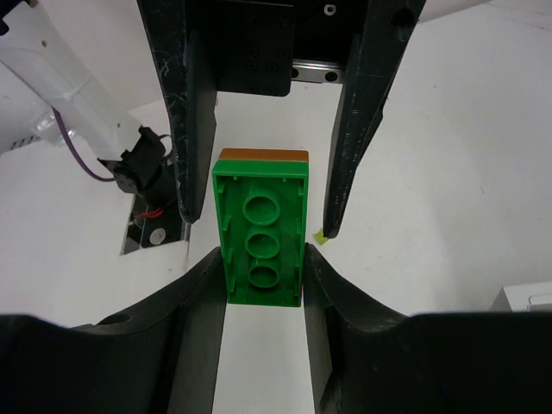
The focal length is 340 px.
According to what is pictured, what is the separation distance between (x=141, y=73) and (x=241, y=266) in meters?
0.719

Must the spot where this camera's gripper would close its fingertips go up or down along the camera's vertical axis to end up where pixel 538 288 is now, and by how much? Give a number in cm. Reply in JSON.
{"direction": "down", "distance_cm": 3.8}

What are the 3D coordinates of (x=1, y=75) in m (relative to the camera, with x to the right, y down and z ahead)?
(-0.634, -0.307, 0.774)

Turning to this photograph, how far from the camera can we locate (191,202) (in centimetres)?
13.6

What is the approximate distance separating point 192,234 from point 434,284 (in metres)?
0.357

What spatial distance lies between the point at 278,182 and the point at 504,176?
1.406ft

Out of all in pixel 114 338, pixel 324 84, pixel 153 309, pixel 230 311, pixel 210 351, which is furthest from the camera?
pixel 324 84

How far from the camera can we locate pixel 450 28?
61.1 centimetres

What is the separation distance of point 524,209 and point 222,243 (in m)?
0.419

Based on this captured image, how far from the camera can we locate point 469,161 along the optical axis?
45.7cm

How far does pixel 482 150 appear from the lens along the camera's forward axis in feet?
1.511

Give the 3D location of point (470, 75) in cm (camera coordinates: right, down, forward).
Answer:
(30.7, -21.4, 53.8)

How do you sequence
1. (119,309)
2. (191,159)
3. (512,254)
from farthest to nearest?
(119,309) > (512,254) > (191,159)

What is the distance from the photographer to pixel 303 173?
111 millimetres

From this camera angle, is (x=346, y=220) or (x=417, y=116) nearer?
(x=346, y=220)

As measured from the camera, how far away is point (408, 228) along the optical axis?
1.432ft

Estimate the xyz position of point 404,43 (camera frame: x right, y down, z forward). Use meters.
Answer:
(0.043, -0.056, 0.114)

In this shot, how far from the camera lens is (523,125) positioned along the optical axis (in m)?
0.460

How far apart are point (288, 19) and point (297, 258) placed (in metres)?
0.098

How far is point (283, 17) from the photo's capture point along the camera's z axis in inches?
5.53

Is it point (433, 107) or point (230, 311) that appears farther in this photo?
point (433, 107)

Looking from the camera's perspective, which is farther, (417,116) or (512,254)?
(417,116)

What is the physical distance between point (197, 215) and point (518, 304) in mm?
238

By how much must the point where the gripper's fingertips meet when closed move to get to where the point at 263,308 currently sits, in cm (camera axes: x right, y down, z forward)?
(-1.3, 10.9, 29.4)

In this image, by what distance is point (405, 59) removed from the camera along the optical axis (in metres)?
0.606

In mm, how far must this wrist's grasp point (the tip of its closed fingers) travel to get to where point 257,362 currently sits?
308

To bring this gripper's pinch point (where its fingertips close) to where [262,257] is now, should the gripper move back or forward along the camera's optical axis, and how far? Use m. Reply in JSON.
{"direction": "back", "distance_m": 0.019}
